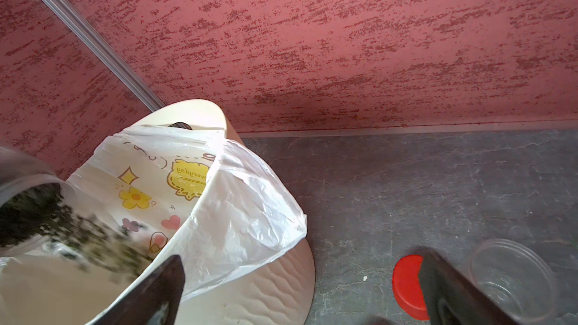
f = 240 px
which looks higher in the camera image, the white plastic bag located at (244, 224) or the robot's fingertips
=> the white plastic bag located at (244, 224)
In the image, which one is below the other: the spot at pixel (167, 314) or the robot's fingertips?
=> the spot at pixel (167, 314)
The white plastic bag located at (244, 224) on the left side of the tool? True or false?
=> true
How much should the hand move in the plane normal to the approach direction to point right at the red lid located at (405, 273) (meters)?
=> right 0.145 meters, down 0.225 meters
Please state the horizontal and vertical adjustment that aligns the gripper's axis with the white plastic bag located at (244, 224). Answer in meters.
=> left 0.047 meters, down 0.066 meters
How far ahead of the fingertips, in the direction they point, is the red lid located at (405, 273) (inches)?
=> 6.2 inches
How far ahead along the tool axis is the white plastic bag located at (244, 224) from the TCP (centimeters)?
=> 8.6 centimeters
